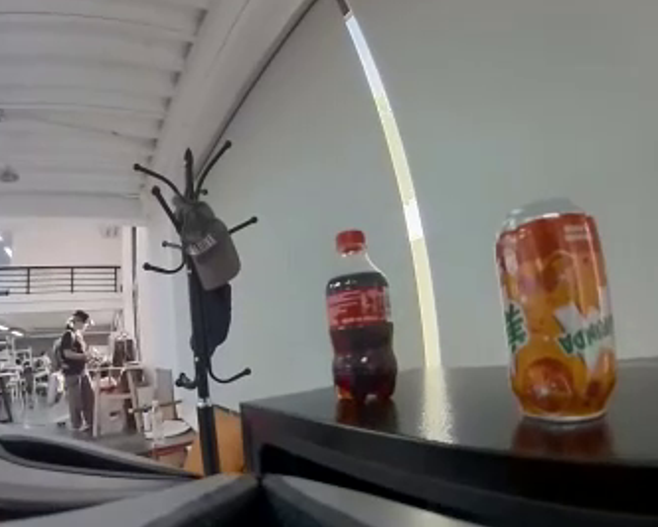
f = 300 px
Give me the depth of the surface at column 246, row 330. Estimated at 56.8in.
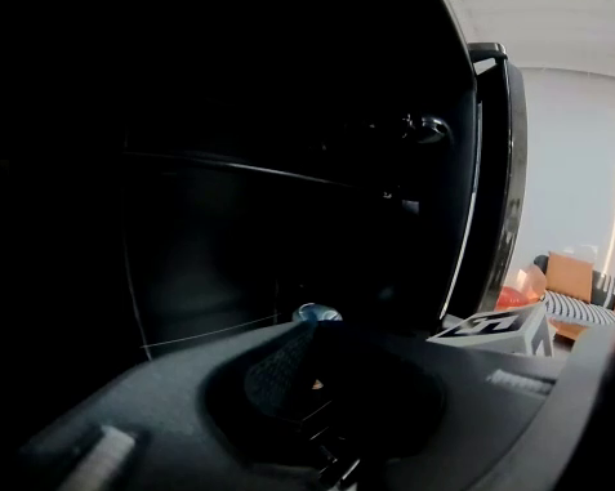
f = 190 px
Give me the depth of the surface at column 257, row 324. Estimated at 17.2in.
